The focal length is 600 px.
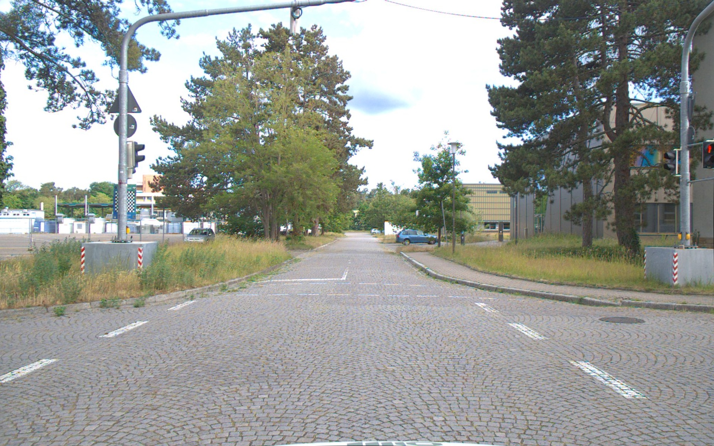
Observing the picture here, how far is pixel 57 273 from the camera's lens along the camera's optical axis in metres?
13.1

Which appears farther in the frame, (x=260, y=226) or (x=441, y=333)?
(x=260, y=226)

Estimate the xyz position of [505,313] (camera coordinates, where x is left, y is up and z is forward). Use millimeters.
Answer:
(-2617, -1641, 10970)

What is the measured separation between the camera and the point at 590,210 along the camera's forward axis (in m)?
26.6

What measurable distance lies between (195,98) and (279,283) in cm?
4182

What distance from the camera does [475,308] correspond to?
37.9ft

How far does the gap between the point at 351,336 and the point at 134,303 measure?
5.84 m

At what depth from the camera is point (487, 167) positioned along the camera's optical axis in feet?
115

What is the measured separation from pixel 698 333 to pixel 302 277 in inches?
486

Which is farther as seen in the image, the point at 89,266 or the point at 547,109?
the point at 547,109

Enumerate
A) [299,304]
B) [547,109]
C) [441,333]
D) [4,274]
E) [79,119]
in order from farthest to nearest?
[547,109] → [79,119] → [4,274] → [299,304] → [441,333]

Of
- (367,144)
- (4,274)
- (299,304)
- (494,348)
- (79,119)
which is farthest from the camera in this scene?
(367,144)

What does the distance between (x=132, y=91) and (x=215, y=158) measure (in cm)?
3102

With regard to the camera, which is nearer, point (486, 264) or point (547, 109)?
point (486, 264)

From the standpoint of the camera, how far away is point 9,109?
14689 millimetres

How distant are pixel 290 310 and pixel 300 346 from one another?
3.37 m

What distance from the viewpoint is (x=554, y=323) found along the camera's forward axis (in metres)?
9.70

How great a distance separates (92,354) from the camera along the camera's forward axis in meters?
7.30

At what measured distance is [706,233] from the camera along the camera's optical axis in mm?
30480

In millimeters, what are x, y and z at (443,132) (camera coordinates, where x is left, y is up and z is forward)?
(-5662, 5770, 41955)

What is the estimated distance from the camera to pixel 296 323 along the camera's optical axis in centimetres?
964

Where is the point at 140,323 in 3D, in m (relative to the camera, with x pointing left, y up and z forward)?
(3.58, -1.60, 9.68)

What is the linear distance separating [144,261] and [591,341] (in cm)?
1058
